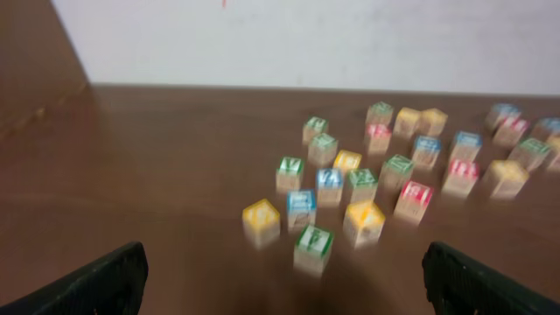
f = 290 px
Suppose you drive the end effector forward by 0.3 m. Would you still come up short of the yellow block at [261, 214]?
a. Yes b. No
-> b. No
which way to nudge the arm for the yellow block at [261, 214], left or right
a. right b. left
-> b. left
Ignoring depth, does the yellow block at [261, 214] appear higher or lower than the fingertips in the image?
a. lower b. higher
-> b. higher
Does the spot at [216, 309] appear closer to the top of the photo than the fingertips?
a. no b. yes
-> a. no
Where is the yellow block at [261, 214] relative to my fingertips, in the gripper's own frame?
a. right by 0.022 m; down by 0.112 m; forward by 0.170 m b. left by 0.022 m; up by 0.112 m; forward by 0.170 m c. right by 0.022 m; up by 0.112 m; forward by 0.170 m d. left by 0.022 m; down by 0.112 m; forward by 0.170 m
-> d. left by 0.022 m; down by 0.112 m; forward by 0.170 m
